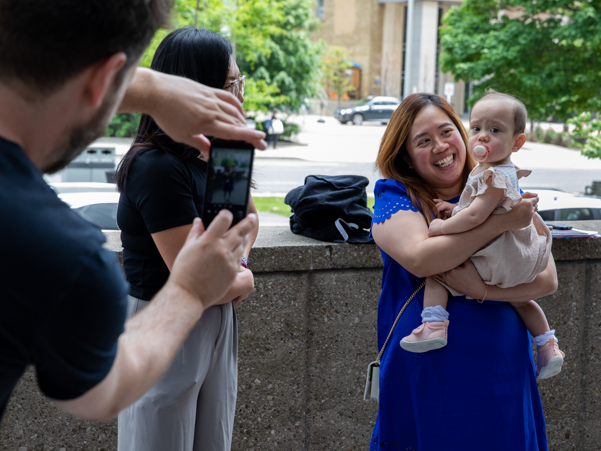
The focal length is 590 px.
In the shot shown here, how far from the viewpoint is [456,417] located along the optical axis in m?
2.36

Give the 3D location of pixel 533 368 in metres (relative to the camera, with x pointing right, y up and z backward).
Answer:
(1.01, -0.62, -2.56)

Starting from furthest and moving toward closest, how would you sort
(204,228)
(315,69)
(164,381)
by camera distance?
1. (315,69)
2. (164,381)
3. (204,228)

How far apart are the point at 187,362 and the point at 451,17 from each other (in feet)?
60.5

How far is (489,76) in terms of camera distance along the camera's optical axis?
17.8 metres

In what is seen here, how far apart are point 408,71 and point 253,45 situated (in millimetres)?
33238

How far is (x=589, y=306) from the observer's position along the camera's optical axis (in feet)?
12.5

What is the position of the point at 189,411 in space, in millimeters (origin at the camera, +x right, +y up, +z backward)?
(-431, -722, -2302)

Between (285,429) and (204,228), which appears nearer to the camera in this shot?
(204,228)

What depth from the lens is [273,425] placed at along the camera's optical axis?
341 centimetres

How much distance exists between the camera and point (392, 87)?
57077mm

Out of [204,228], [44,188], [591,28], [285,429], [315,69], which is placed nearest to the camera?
[44,188]

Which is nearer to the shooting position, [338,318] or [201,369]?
[201,369]

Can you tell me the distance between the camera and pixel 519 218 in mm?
2288

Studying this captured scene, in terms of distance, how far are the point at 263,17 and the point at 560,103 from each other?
36.0ft

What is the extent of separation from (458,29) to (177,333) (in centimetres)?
1848

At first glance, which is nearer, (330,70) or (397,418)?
(397,418)

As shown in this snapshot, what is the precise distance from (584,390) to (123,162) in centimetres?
329

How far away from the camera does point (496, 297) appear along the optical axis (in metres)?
2.39

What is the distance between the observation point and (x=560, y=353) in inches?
105

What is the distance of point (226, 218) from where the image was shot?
4.47 feet

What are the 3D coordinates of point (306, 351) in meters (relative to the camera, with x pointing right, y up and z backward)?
(0.04, -0.73, -3.43)

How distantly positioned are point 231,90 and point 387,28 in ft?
198
